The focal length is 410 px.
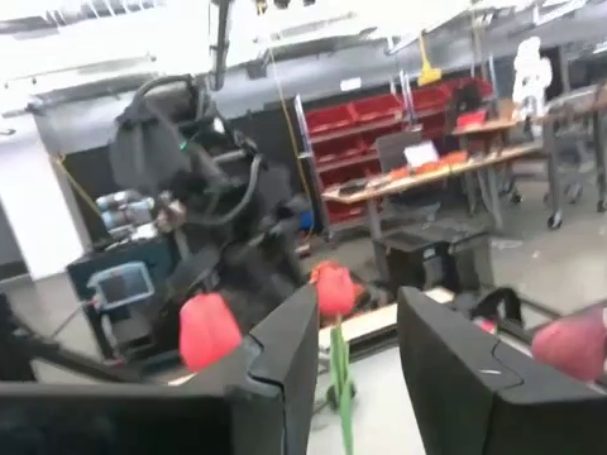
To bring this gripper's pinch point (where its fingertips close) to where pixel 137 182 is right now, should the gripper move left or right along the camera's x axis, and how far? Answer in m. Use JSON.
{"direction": "left", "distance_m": 0.153}

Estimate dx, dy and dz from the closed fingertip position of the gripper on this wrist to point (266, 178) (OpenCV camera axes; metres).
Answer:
(-0.050, -0.064, 0.274)

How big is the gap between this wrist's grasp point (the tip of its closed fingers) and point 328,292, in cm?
21.5

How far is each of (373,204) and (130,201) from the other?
5.997 ft

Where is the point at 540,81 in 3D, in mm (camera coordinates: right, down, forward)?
(1934, -1192, 3230)

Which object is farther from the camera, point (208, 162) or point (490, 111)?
point (490, 111)

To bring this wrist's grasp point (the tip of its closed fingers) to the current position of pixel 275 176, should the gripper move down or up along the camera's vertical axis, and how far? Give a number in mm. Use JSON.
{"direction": "up", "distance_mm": 68}

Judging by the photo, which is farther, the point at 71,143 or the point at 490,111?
the point at 71,143

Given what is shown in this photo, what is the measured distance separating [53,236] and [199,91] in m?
5.148

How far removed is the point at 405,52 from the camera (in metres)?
4.735

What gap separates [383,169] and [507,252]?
1.262 metres

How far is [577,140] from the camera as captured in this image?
3.841 meters

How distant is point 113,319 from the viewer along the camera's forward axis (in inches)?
103.70

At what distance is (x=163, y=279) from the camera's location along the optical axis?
8.740 ft

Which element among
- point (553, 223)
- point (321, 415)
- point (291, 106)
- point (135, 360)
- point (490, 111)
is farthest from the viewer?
point (291, 106)

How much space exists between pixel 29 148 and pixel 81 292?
2.968 meters

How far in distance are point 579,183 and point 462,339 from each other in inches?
190.82

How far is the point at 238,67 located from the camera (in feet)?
15.352

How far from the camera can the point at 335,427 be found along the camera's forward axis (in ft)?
1.847

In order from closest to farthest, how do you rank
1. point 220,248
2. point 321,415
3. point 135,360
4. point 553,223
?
point 220,248, point 321,415, point 135,360, point 553,223

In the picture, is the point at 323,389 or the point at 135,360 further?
the point at 135,360

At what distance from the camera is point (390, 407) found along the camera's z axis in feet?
1.869

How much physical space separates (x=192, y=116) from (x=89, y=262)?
237.8 cm

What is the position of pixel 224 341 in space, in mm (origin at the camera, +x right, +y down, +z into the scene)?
(-46, 67, 240)

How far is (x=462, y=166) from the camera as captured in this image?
3.233m

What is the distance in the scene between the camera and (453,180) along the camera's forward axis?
12.786ft

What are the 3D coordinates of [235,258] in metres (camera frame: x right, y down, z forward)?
(-0.064, 0.029, 0.391)
